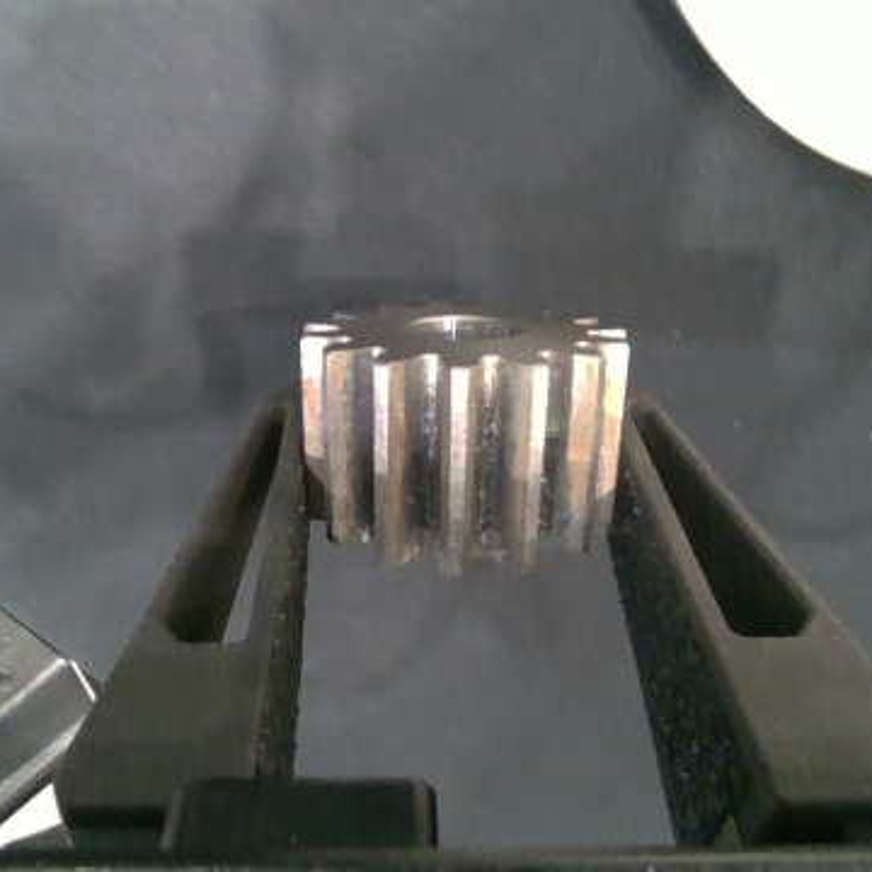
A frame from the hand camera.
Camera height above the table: 137 mm
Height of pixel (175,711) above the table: 97 mm
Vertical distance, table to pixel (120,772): 103 mm
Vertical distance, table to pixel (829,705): 90 mm
